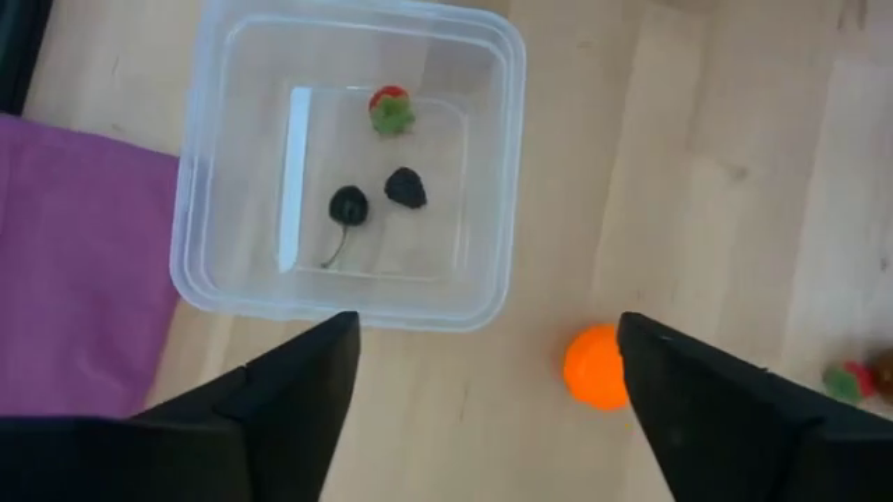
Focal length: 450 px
(1) Which side of the orange ball needs a block so the small dark round fruit @ (405, 188) can't slide sideways into it, left or right, from the camera's view?
Solution: Left.
(2) Along the image's horizontal, which way should someone push the orange ball to move it toward the small dark round fruit @ (405, 188), left or right?
Solution: Left.
(3) If y increases upward from the bottom of the image, is the y of the small dark round fruit @ (405, 188) minus the y of the orange ball negative or positive?
Solution: Positive.
